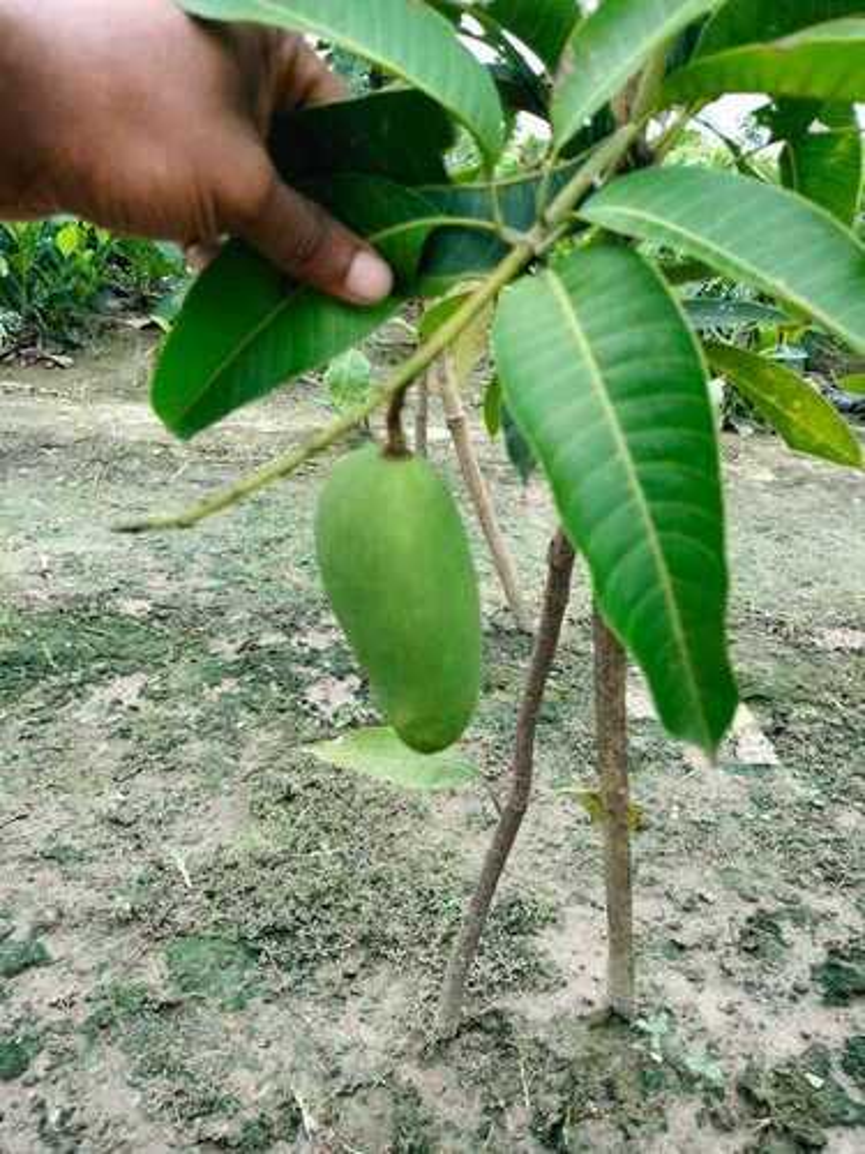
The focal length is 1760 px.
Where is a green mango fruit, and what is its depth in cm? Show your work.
Pixel: (404, 592)
Edges: (365, 448), (444, 748)
Span in the image = √((444 - 365)² + (748 - 448)²) = 310 px
Real span ≈ 11.5 cm
Depth = focal length × real span / span in the image = 1760 × 11.5 / 310 = 65.3 cm
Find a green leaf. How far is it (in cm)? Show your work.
Pixel: (628, 465)
Edges: (573, 257), (711, 746)
Span in the image = √((711 - 573)² + (746 - 257)²) = 508 px
Real span ≈ 16.3 cm
Depth = focal length × real span / span in the image = 1760 × 16.3 / 508 = 56.5 cm
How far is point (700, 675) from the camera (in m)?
0.552
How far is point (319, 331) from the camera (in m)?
0.697
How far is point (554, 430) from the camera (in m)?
0.568
